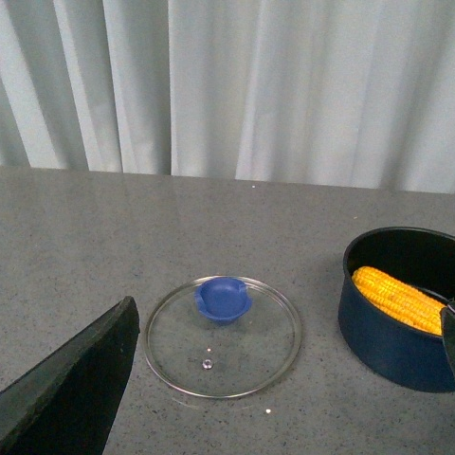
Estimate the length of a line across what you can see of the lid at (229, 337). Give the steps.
True size ~ 16.5 cm
Opposite edges: (145, 337), (300, 337)
Size in pixels = 300 - 145 = 155 px
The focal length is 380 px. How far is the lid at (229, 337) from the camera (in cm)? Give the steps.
Distance from the camera = focal length * true size / size in pixels = 380 * 16.5 / 155 = 40.5 cm
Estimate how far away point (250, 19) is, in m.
0.590
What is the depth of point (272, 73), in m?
0.631
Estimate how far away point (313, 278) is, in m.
0.493
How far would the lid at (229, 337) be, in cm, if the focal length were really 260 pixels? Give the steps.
Distance from the camera = focal length * true size / size in pixels = 260 * 16.5 / 155 = 27.7 cm
